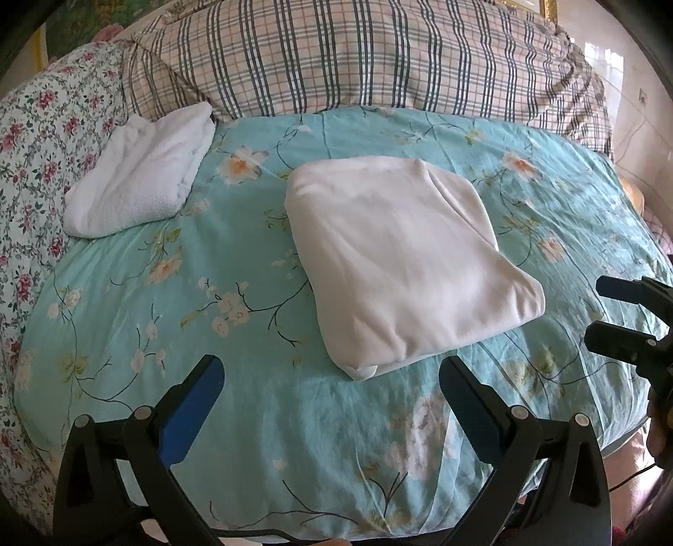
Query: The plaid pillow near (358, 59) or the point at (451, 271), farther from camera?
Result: the plaid pillow near (358, 59)
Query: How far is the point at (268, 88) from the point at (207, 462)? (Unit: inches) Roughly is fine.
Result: roughly 26 in
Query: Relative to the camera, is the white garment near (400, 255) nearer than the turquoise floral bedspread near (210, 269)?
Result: yes
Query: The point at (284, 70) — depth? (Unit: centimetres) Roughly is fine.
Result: roughly 42 cm
